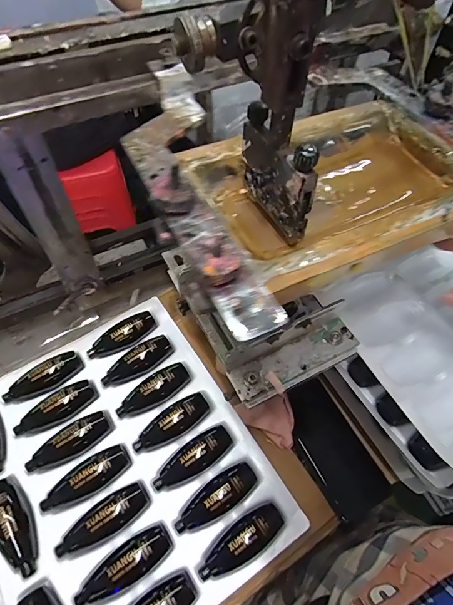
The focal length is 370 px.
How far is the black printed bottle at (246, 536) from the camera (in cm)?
40.5
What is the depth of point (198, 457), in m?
0.425
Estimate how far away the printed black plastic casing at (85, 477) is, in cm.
42.5
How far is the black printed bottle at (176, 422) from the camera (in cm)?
45.9
